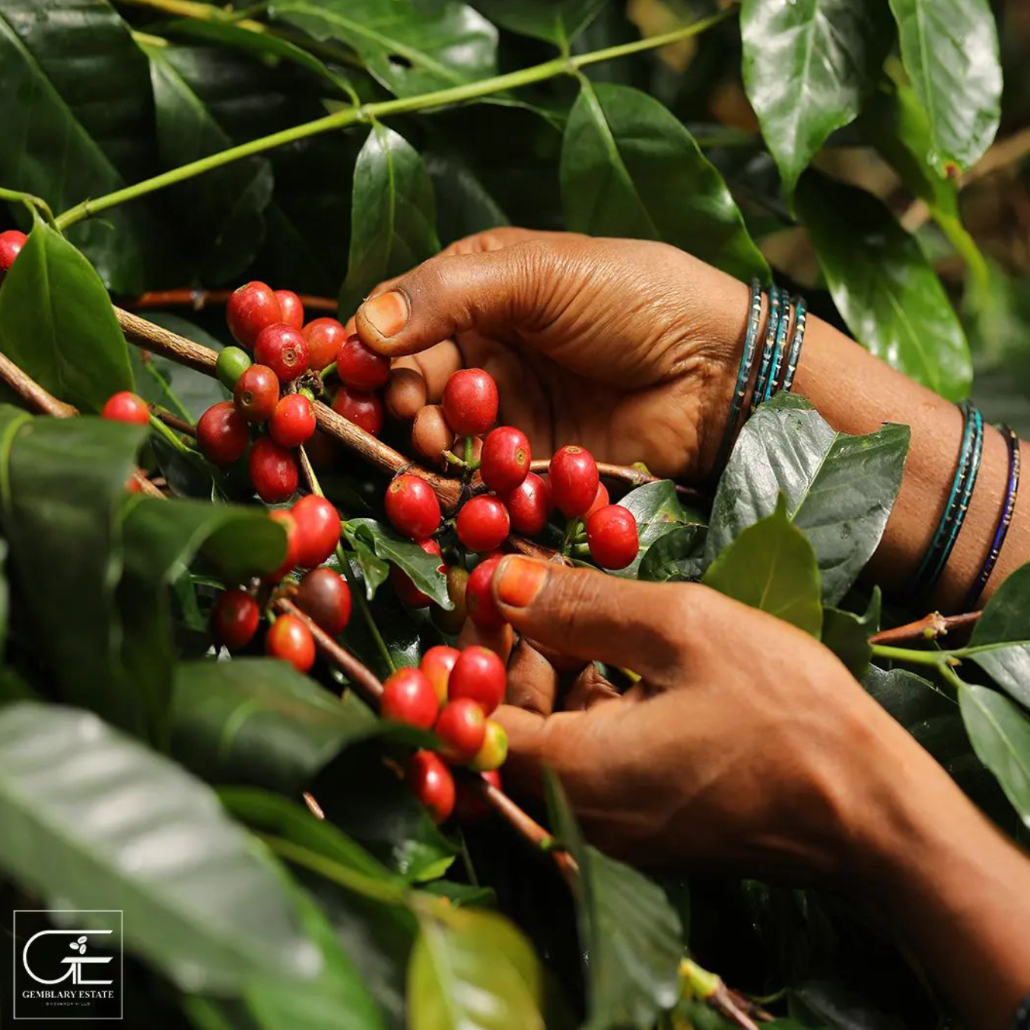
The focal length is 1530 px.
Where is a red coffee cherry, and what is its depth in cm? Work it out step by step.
Pixel: (316, 529)
Edge pixels: (313, 567), (316, 494)
Size in pixels = sqrt((316 - 313)**2 + (567 - 494)**2) = 73 px
Actual size ~ 1.7 cm
Distance = focal length * actual size / size in pixels = 1530 * 1.7 / 73 = 35.6 cm
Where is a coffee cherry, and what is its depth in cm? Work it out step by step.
Pixel: (479, 678)
Edge pixels: (465, 649), (492, 713)
Size in pixels = sqrt((492 - 465)**2 + (713 - 649)**2) = 69 px
Actual size ~ 1.6 cm
Distance = focal length * actual size / size in pixels = 1530 * 1.6 / 69 = 35.5 cm
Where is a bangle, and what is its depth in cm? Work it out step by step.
Pixel: (1002, 518)
Edge pixels: (969, 611), (1018, 438)
Size in pixels = sqrt((1018 - 969)**2 + (611 - 438)**2) = 180 px
Actual size ~ 5.6 cm
Distance = focal length * actual size / size in pixels = 1530 * 5.6 / 180 = 47.6 cm
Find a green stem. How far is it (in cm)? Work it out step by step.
Pixel: (371, 108)
Edge pixels: (57, 221), (732, 11)
Size in pixels = sqrt((732 - 57)**2 + (221 - 11)**2) = 707 px
Actual size ~ 21.6 cm
Distance = focal length * actual size / size in pixels = 1530 * 21.6 / 707 = 46.7 cm
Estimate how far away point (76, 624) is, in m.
0.311
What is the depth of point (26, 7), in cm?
44.1
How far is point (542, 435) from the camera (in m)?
0.498
